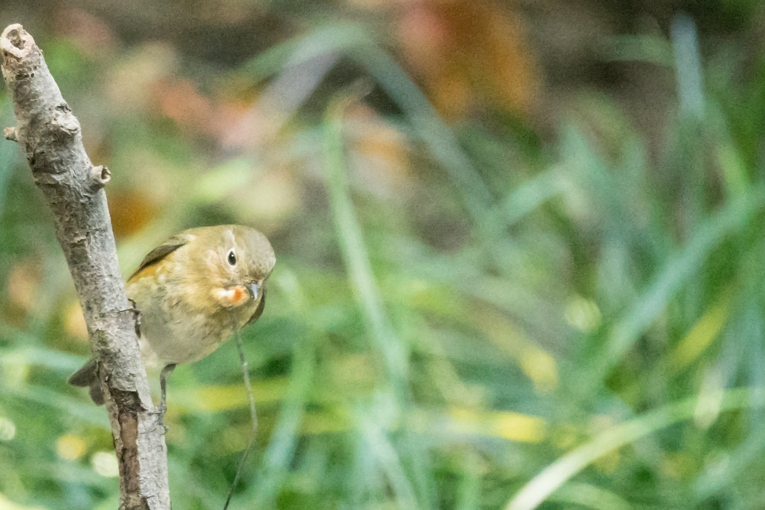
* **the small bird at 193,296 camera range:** 675 millimetres
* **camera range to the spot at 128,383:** 676 millimetres
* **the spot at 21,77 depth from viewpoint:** 643 millimetres
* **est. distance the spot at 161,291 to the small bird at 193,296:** 23 millimetres
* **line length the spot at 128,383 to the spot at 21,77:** 165 millimetres
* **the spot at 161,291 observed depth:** 689 millimetres
